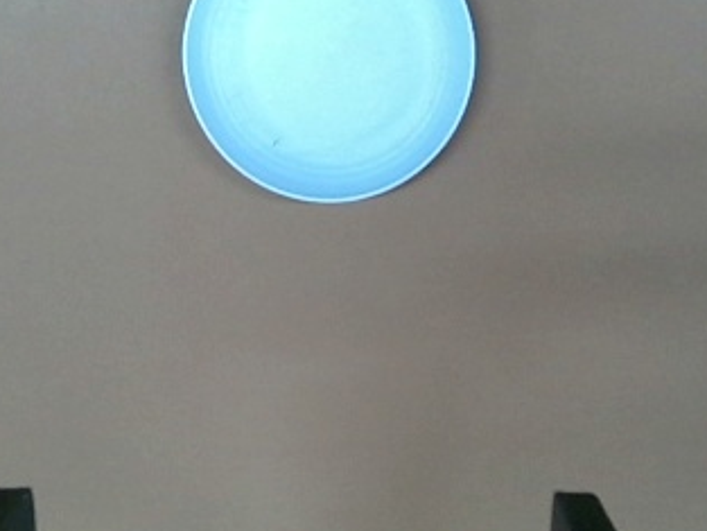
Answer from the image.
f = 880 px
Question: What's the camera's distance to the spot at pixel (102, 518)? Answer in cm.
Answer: 71.3

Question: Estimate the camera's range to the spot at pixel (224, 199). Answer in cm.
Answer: 64.0

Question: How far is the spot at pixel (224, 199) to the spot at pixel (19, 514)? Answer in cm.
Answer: 50.1

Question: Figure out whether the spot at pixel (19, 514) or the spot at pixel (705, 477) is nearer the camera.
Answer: spot at pixel (19, 514)

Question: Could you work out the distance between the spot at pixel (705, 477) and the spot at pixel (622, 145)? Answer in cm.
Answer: 27.1

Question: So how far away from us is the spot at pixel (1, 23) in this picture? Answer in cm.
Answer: 61.1

